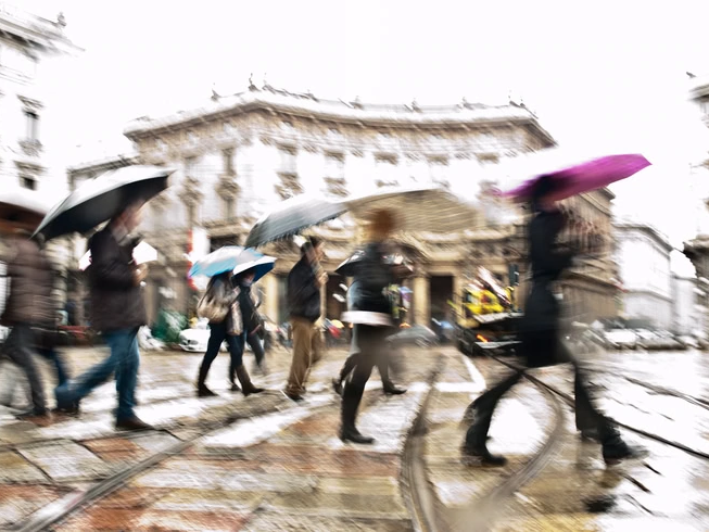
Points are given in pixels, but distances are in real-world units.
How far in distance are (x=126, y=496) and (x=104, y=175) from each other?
266 centimetres

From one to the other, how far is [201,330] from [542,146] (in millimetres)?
25677

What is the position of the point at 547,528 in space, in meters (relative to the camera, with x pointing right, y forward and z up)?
(0.80, 3.03, -1.08)

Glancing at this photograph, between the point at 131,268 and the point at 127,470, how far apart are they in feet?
5.49

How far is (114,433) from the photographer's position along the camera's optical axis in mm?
5318

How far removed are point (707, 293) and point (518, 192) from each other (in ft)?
138

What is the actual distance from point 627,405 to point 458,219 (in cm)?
275

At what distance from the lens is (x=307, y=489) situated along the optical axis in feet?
12.3

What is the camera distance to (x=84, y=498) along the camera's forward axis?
134 inches

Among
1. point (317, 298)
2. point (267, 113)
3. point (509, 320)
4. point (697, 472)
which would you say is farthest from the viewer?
point (267, 113)

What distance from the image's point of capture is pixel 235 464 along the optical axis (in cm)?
434

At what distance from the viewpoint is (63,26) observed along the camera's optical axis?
1300 inches

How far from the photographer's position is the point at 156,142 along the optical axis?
3423 centimetres

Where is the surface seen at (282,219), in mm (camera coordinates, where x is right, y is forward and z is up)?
(-602, 6137, 388)

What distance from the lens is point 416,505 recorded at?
336 cm

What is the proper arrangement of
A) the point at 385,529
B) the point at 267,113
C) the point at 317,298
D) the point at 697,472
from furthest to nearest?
the point at 267,113, the point at 317,298, the point at 697,472, the point at 385,529

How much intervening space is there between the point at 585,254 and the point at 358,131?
37754 mm

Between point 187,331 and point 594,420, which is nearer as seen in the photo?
point 594,420

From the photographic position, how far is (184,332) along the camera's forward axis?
2474 cm

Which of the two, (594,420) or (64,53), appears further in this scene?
(64,53)

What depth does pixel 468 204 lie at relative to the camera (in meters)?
5.74

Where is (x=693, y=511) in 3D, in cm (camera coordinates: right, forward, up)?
(150, 326, -109)

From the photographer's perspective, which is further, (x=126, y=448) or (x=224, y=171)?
(x=224, y=171)
